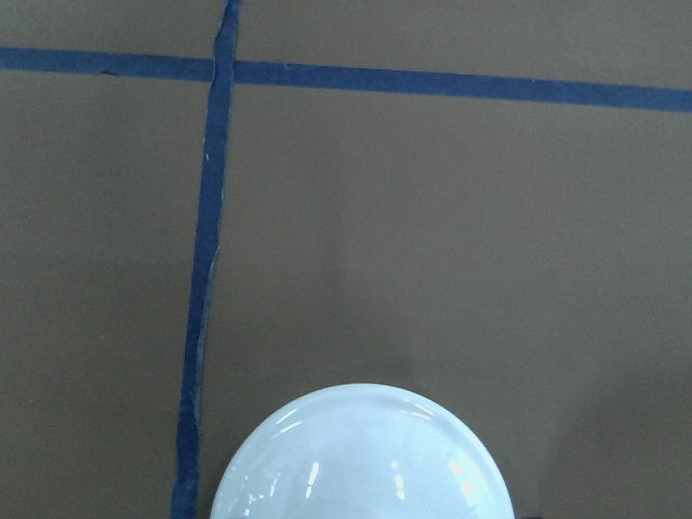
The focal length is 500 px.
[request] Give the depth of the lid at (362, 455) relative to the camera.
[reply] 18.5 centimetres, roughly.
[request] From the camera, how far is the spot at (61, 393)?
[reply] The camera is 19.2 centimetres from the spot at (61, 393).
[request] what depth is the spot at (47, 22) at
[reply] The depth is 20.8 centimetres.
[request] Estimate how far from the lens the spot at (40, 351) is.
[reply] 19.4 centimetres, roughly.
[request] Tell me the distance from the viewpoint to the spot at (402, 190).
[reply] I'd say 20.1 centimetres.
